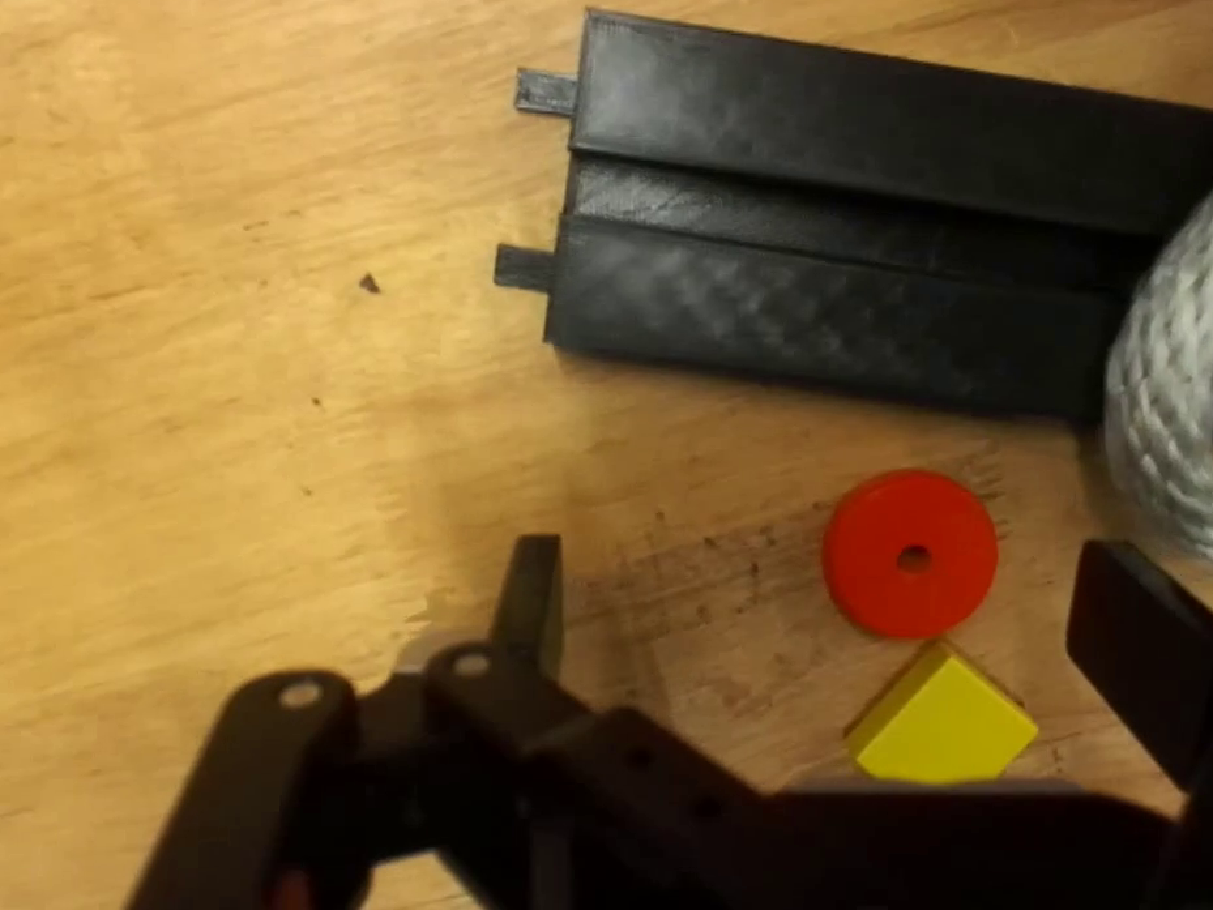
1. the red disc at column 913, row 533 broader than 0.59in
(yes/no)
Yes.
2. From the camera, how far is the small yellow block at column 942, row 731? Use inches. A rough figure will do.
8in.
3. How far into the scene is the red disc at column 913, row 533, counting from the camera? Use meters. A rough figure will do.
0.20m.
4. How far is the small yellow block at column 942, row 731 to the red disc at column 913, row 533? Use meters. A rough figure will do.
0.05m.
